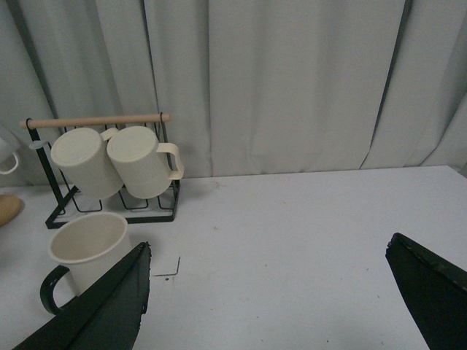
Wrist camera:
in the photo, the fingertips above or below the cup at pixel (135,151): below
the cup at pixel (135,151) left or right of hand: left
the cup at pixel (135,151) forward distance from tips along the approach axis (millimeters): 309
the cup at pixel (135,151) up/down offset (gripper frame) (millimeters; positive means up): -107
